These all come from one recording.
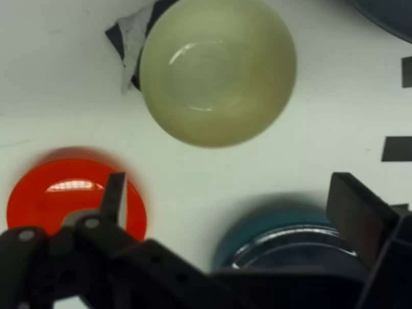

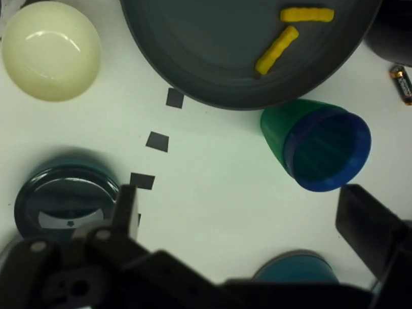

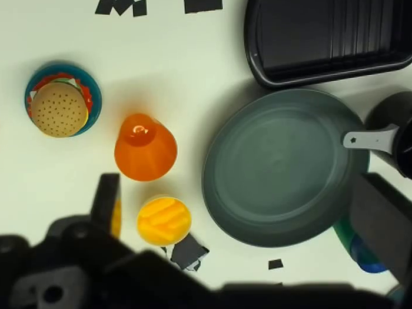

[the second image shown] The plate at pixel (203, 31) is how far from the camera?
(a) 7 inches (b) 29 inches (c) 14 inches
(c)
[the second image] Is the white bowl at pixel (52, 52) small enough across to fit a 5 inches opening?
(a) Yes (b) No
(a)
